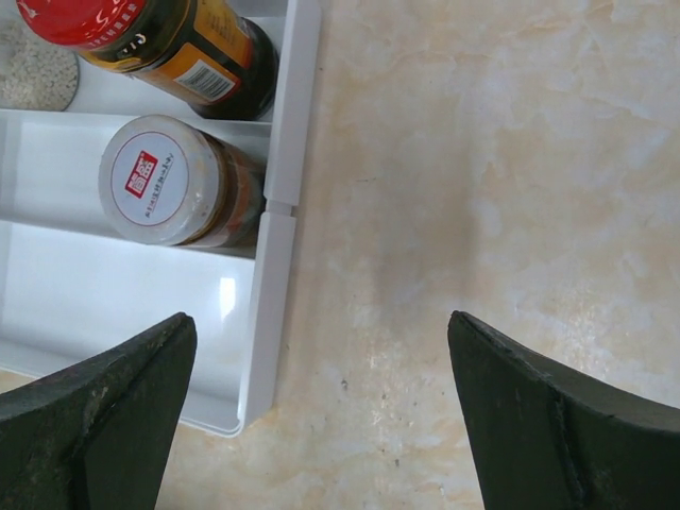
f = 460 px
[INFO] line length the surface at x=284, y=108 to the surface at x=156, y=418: 19.2 centimetres
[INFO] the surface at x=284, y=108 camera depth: 26.0 centimetres
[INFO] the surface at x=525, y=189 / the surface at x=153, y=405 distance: 22.4 centimetres
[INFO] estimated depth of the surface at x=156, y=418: 11.4 centimetres
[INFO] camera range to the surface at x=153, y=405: 11.2 centimetres
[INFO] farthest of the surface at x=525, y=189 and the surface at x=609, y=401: the surface at x=525, y=189
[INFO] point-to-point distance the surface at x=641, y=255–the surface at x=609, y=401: 20.0 centimetres
